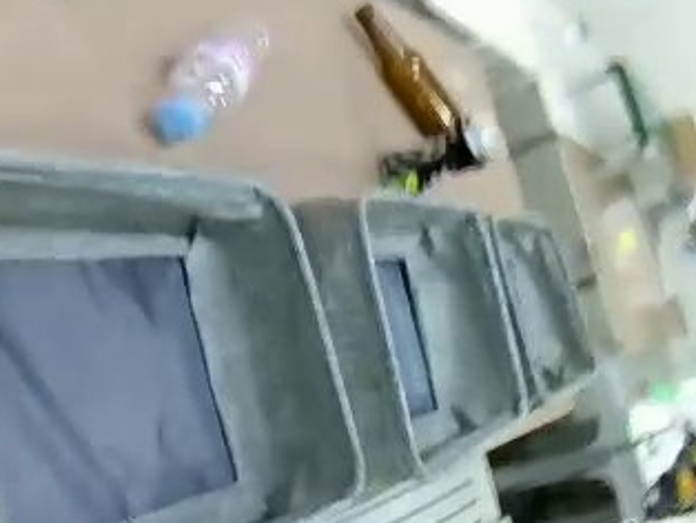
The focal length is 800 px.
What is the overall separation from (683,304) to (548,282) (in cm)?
176.7

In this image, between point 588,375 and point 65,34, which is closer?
point 65,34

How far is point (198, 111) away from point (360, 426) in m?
0.26

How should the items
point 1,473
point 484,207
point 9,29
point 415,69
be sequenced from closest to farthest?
point 1,473 → point 9,29 → point 415,69 → point 484,207

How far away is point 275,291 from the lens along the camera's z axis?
550 mm

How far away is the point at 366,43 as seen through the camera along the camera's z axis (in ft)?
3.20

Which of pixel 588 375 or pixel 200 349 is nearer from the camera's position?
pixel 200 349

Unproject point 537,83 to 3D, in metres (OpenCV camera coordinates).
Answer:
(0.446, -0.421, 1.826)

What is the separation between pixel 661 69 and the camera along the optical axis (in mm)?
2686

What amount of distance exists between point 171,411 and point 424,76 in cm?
60.5

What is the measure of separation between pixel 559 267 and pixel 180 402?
2.328ft

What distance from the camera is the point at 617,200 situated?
6.983 ft

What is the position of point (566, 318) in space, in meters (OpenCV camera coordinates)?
(0.305, 0.074, 1.092)

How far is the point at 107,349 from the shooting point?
477mm

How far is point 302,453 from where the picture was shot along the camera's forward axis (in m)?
0.53

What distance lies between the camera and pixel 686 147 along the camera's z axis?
2.40 meters

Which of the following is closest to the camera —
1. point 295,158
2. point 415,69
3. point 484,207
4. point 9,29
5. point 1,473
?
point 1,473

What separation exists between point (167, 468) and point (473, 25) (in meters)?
1.11

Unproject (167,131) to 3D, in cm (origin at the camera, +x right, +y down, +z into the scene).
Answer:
(-13.0, -9.6, 57.1)

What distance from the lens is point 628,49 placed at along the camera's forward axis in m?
2.75

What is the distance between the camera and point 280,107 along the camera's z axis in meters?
0.75

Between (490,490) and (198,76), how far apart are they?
2.700 feet
